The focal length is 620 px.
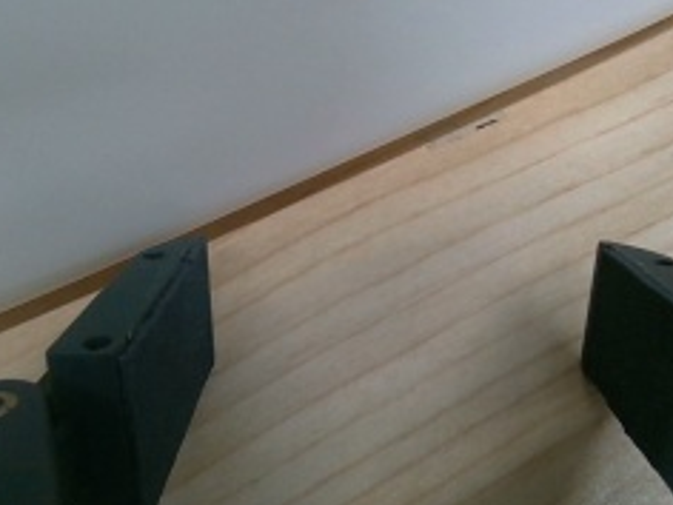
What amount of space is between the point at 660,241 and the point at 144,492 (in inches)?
3.98

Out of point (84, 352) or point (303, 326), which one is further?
point (303, 326)

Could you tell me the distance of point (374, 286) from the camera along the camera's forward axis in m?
0.113

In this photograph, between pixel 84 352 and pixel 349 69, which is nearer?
pixel 84 352

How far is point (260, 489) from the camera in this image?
96 mm

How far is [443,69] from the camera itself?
105 mm

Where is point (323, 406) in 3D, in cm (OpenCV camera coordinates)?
(-0.2, 2.5, 10.2)

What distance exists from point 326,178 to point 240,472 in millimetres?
58

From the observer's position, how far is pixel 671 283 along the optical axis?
77mm

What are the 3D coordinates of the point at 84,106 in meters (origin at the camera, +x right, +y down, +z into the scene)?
(-0.032, -0.018, 0.077)

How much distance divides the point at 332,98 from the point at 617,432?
0.233ft

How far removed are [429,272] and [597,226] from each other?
0.035 meters

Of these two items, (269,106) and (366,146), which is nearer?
(269,106)

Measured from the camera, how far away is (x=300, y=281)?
11.3 centimetres

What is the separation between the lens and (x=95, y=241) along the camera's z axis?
95 millimetres

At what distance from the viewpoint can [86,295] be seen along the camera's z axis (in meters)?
0.105

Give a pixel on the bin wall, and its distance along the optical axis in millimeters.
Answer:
(163,64), 78 millimeters

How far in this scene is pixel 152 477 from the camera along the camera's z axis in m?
0.071
